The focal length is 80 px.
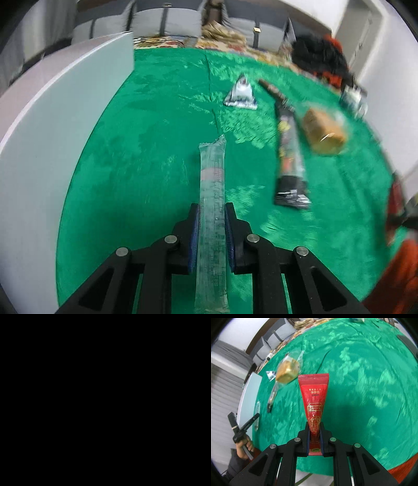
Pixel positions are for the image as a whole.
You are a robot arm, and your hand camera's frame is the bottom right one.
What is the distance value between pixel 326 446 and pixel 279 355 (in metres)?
0.588

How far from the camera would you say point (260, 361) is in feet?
3.922

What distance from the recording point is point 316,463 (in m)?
0.131

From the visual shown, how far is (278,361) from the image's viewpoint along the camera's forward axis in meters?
0.398

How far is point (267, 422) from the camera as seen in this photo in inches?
10.37

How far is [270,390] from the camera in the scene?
324mm

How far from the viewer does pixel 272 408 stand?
0.270 meters

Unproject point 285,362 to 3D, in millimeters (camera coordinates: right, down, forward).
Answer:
(-86, -127, 209)

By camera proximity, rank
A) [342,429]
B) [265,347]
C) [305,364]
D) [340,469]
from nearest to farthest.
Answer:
1. [340,469]
2. [342,429]
3. [305,364]
4. [265,347]

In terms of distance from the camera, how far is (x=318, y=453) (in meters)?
0.092

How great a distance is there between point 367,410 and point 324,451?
0.099 metres

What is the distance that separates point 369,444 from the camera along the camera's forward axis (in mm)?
93

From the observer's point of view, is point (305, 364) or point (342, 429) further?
point (305, 364)

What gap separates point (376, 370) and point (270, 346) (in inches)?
62.24

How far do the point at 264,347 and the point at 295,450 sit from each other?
170.5 centimetres

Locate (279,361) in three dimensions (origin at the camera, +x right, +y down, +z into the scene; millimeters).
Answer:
(-201, -247, 391)

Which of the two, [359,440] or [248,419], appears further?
[248,419]

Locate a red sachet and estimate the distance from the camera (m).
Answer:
(314,395), 0.089 m
